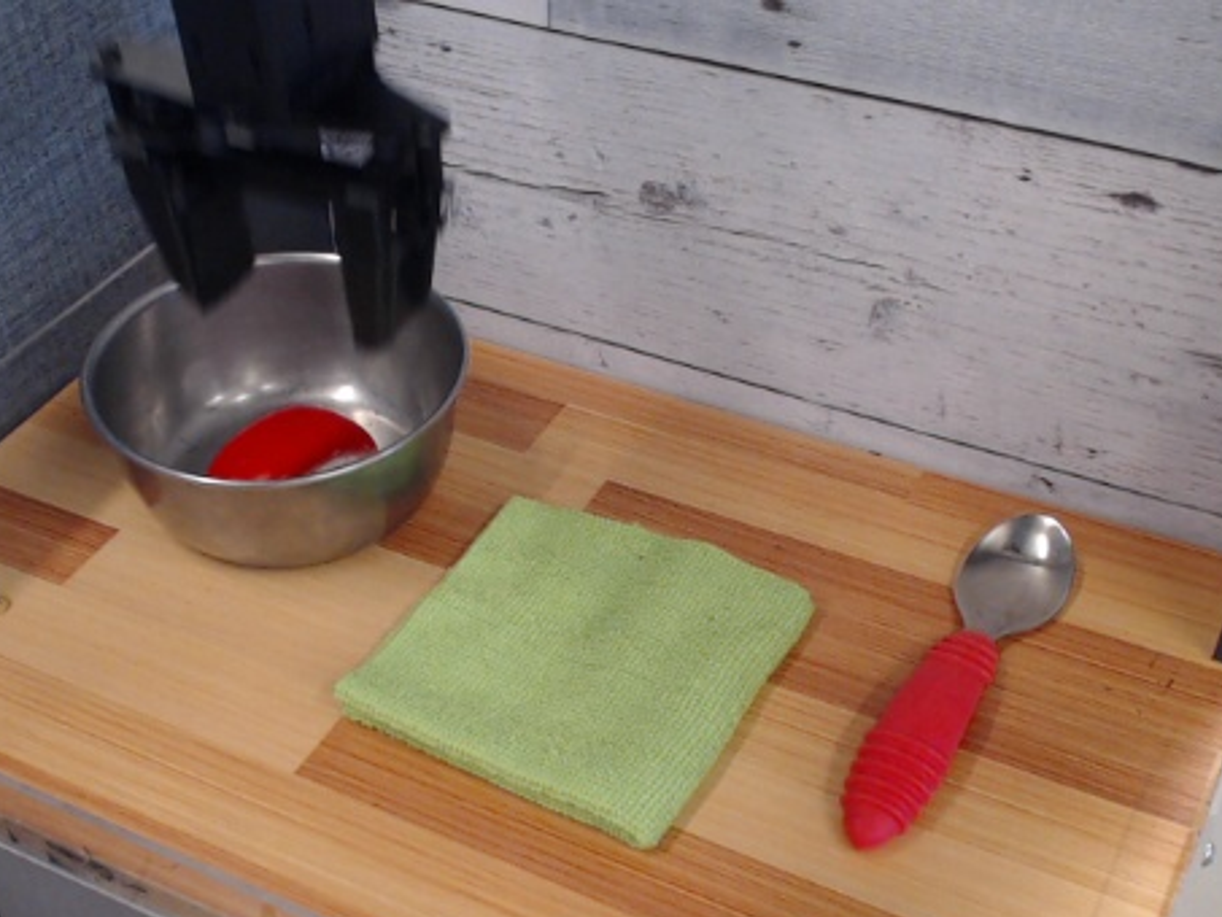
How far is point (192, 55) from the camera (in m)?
0.396
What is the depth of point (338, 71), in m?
0.413
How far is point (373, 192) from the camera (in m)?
0.403
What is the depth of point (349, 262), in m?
0.418
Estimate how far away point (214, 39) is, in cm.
38.9
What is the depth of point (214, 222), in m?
0.452
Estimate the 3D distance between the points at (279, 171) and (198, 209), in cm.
3.7
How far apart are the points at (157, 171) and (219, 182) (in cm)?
1.6
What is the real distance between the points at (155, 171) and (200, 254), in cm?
3.0
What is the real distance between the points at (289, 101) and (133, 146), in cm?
5.3
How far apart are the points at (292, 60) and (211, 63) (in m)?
0.020
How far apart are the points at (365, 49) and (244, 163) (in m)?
0.043
